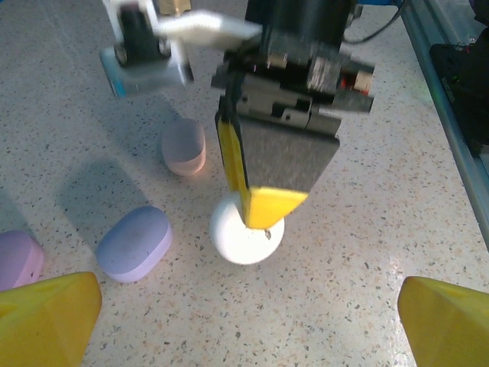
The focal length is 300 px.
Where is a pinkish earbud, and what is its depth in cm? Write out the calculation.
Pixel: (184, 147)
Opposite edges: (160, 147), (205, 147)
Size in the image = 205 - 160 = 45 px
True size ≈ 4.1 cm
Distance = focal length × true size / size in the image = 300 × 4.1 / 45 = 27.3 cm
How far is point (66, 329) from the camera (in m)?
0.081
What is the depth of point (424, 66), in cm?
39.0
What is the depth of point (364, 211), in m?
0.258
